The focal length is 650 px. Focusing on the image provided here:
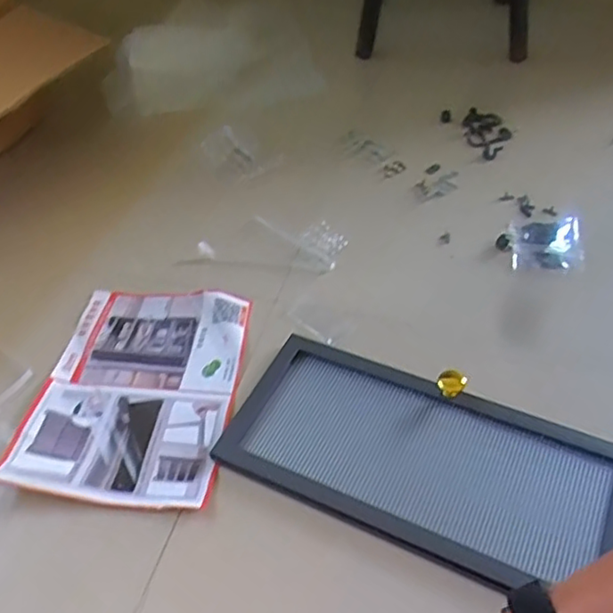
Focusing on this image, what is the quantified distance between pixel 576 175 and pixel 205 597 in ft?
2.615

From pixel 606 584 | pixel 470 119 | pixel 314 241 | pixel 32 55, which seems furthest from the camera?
pixel 470 119

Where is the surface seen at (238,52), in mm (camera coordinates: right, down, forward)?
(-136, -507, 1300)

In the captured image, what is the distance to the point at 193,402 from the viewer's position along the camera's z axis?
0.681 meters

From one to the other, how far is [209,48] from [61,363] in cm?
83.0

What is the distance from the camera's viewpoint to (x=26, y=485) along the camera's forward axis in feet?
1.980

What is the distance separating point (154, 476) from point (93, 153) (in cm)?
61.6

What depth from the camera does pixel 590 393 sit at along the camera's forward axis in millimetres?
686

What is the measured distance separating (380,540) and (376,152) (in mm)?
618

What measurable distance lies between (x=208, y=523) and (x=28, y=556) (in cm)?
15.5

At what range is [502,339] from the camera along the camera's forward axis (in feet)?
2.403

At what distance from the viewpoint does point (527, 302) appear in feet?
2.541

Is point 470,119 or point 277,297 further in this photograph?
point 470,119

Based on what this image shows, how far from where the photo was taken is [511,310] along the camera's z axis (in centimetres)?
76.9

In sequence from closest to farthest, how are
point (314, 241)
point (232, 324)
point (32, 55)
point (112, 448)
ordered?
point (112, 448) < point (232, 324) < point (314, 241) < point (32, 55)

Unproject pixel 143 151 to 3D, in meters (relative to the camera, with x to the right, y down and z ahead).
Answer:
(-0.258, -0.247, 1.036)

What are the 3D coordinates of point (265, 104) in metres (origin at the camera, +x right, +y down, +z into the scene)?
(-0.085, -0.415, 1.343)

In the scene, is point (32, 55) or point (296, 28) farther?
point (296, 28)

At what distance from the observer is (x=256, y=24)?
1256mm

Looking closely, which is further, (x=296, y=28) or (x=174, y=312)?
(x=296, y=28)

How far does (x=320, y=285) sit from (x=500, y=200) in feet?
1.012

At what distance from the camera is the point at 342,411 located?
0.682 metres

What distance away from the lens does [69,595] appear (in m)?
0.536
